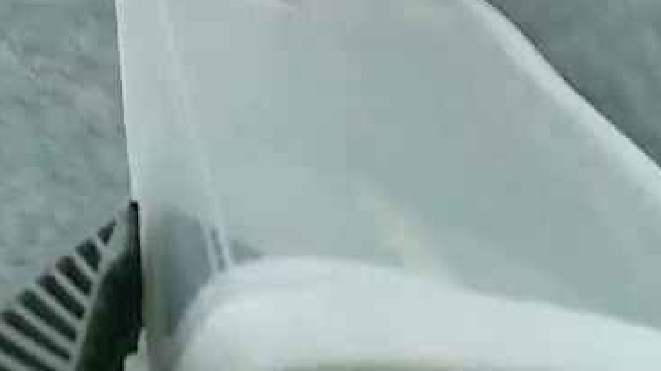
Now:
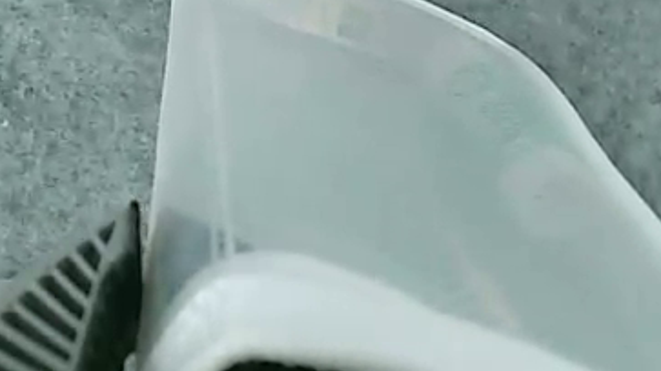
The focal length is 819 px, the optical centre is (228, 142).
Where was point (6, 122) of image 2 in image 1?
out of view
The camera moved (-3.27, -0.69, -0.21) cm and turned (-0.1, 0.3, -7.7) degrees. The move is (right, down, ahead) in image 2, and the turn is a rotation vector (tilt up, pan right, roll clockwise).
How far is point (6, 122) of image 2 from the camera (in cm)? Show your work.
In image 1: out of view, so can't triangulate
Depth by eye: about 27.4 cm
